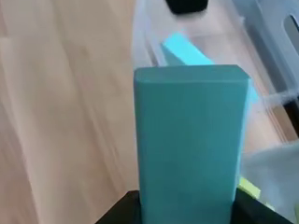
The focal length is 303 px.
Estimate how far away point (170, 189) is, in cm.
9.1
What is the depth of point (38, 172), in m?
0.279
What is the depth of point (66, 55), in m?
0.328
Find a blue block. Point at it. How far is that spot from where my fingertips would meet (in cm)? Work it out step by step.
Where the fingertips would meet: at (183, 202), depth ≈ 10.9 cm
Blue block: at (190, 155), depth ≈ 8.5 cm
Ahead = object depth − fingertip depth = 8.5 − 10.9 = -2.4 cm
Right of the fingertips ≈ 0.0 cm
Down from the fingertips ≈ -1.7 cm
Total distance = √(ahead² + right² + down²) = √((-2.4)² + 0.0² + (-1.7)²) = 2.9 cm
